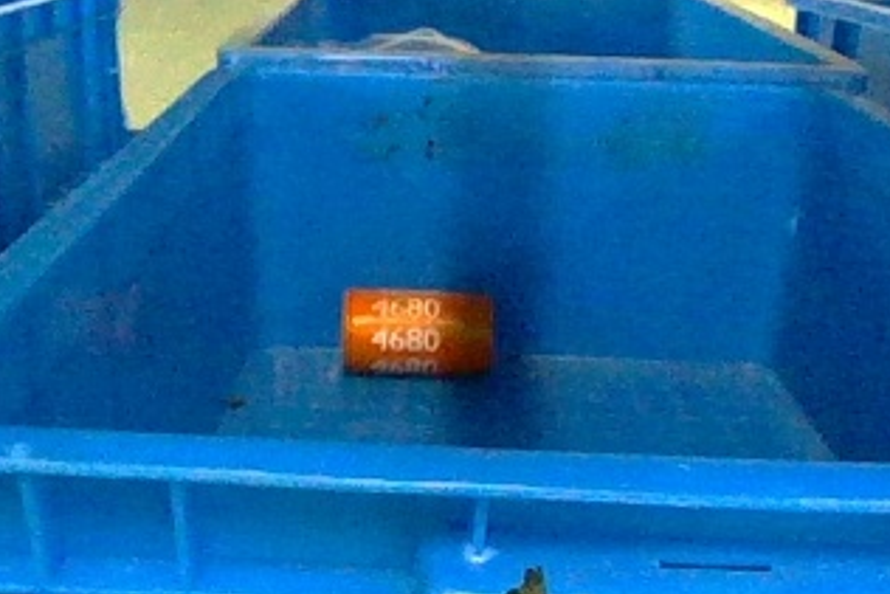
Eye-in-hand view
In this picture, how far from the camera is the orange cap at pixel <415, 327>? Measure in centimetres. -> 59.1 cm, roughly.
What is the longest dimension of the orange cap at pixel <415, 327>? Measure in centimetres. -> Best guess, 7.9 cm.
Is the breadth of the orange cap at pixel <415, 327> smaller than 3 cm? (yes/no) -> no
